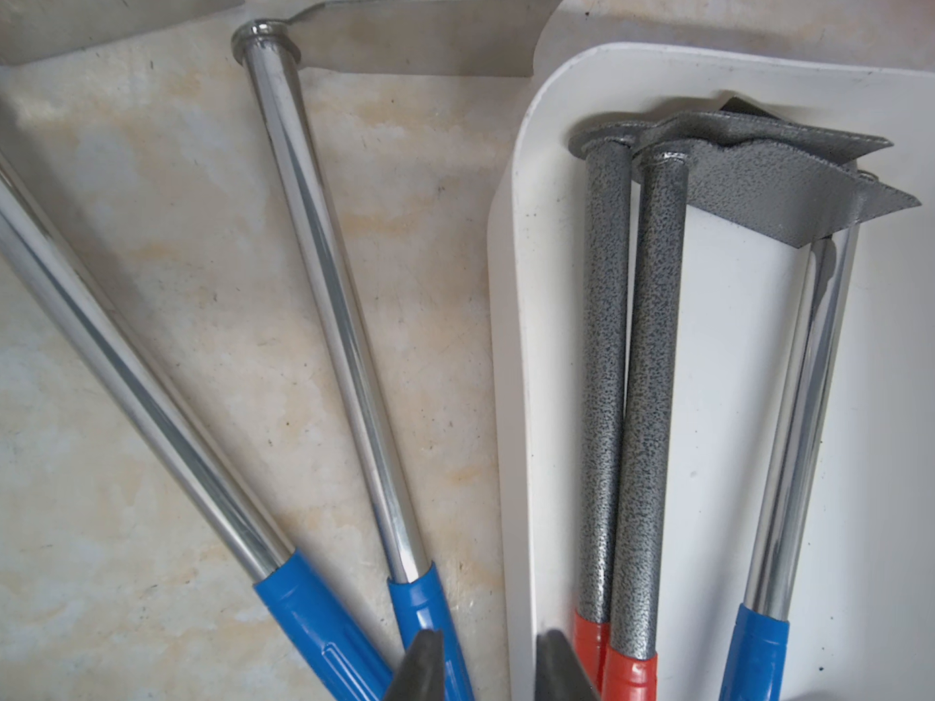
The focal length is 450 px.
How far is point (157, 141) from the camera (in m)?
0.206
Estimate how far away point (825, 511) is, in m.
0.291
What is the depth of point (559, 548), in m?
0.257
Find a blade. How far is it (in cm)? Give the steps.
Position in the image: (472, 36)
Opposite edges: (295, 44), (540, 33)
Apparent size = sqrt((540 - 295)^2 + (44 - 33)^2) = 245 px
Physical size ≈ 11.0 cm
Depth = focal length * physical size / apparent size = 450 * 11.0 / 245 = 20.2 cm
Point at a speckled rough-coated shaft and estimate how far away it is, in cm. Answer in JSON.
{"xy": [665, 171], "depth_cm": 21.7}
